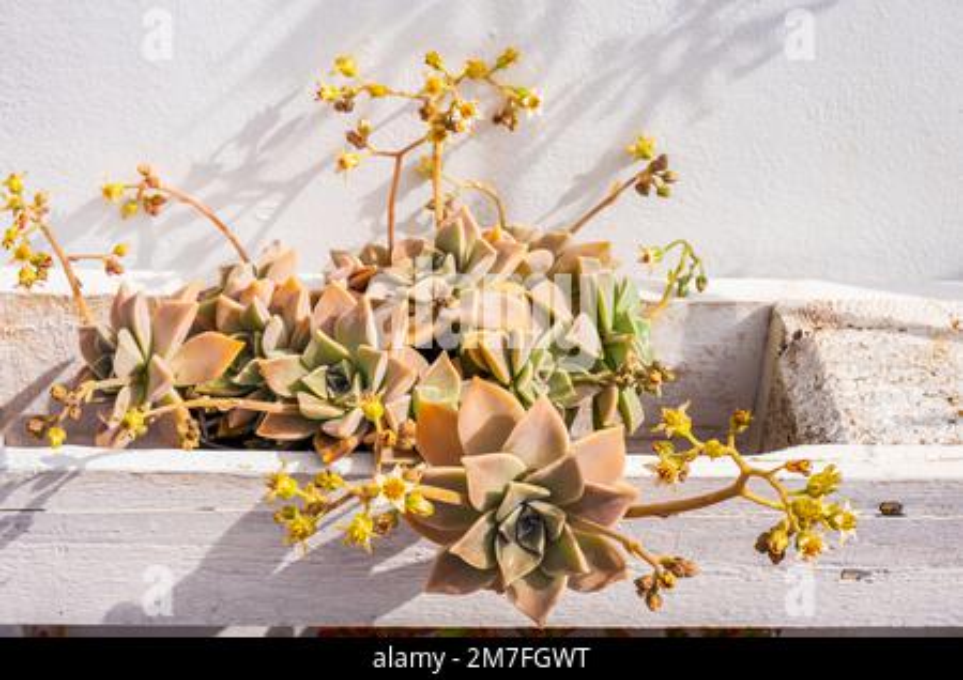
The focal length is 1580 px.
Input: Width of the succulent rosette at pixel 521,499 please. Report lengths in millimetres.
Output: roughly 99 mm
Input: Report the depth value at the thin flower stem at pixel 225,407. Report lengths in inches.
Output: Approximately 27.9 in.
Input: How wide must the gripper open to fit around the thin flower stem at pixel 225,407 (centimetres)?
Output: Approximately 0.5 cm.
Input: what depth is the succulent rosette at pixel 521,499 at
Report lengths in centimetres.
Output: Close to 66.0 cm.
